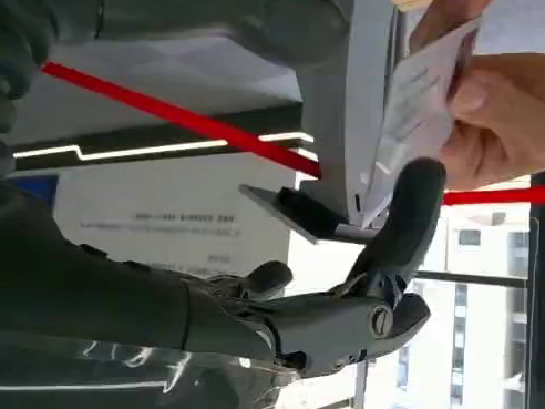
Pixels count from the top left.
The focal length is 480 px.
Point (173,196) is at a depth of 161.5 in.
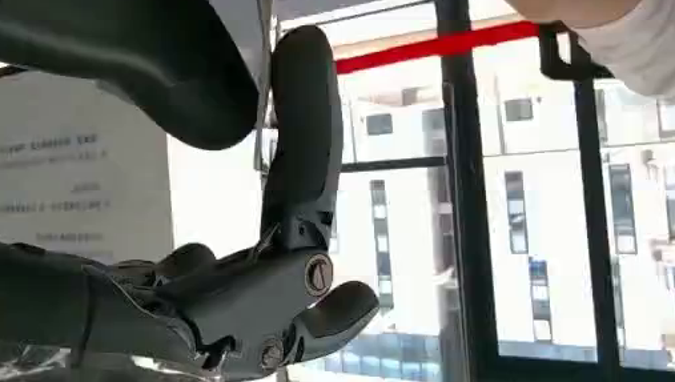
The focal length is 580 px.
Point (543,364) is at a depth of 130.9 in.
